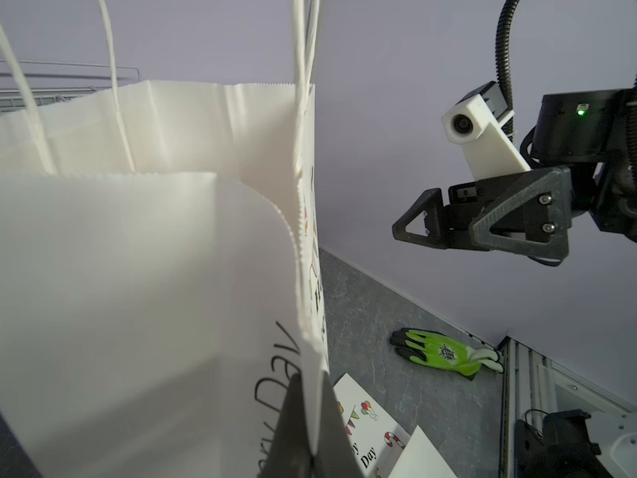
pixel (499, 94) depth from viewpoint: 242 mm
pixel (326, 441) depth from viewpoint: 62 mm
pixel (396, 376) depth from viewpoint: 560 mm
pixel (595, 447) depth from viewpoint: 369 mm
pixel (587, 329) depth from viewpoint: 620 mm
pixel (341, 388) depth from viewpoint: 510 mm
